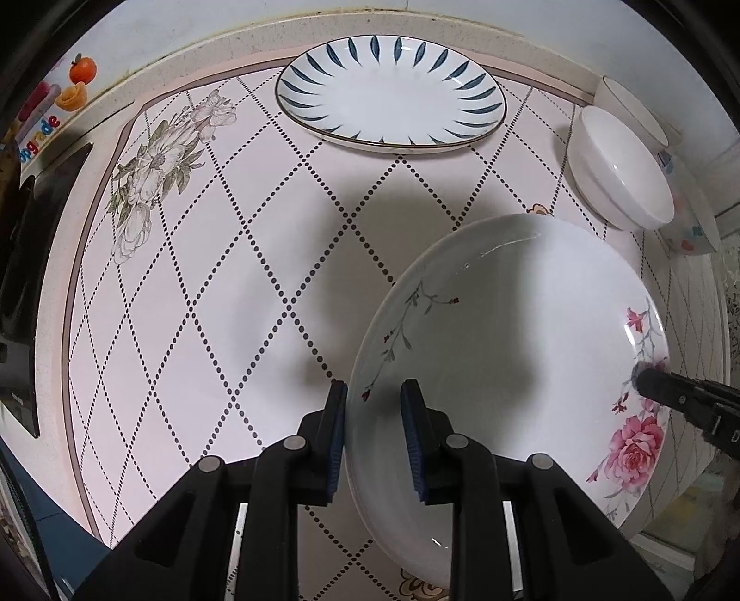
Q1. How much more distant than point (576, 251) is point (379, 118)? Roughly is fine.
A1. That's about 0.05 m.

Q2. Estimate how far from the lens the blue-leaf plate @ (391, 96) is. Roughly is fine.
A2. I'd say 0.19 m.

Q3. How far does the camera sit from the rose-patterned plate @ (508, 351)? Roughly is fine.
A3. About 0.15 m from the camera.

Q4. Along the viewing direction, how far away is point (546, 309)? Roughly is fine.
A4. I'd estimate 0.15 m.

